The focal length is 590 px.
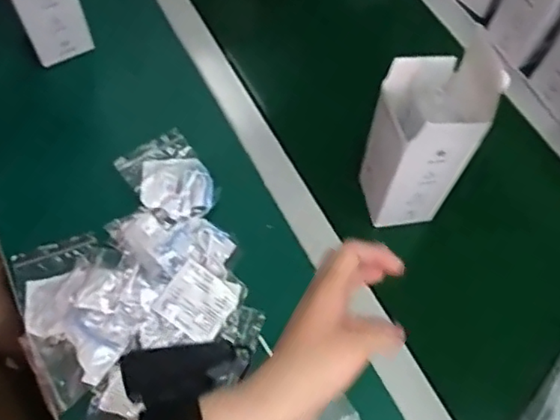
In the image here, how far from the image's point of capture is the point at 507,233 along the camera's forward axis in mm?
777

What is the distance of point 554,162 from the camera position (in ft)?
2.497

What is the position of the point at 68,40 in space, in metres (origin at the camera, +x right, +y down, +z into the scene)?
(-0.269, -0.215, 0.750)

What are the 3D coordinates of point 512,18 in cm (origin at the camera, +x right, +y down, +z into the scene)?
(29.9, -24.6, 75.5)

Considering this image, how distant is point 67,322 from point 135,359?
241mm

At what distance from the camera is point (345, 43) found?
1124 mm

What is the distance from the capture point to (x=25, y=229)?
786mm

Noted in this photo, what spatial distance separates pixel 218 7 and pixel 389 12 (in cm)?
35.9

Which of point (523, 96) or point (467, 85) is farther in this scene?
point (523, 96)

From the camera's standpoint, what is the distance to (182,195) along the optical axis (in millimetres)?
676

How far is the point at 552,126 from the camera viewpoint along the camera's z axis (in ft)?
2.483

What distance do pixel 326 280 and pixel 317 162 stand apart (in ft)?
2.705

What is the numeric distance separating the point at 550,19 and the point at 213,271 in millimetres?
505

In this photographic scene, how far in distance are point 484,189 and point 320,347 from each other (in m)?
0.536

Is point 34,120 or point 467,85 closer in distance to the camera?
point 467,85

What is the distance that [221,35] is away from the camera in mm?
1207

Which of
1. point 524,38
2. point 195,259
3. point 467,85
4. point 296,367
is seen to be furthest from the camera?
point 524,38

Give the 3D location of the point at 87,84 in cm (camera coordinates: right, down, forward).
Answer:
(-25.2, -16.5, 77.3)

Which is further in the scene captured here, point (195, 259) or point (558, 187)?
point (558, 187)

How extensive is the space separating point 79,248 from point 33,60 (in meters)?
0.287

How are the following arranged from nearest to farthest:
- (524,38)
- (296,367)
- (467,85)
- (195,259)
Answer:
1. (296,367)
2. (467,85)
3. (195,259)
4. (524,38)

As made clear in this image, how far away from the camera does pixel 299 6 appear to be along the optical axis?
115.1 centimetres

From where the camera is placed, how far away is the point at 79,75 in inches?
30.43
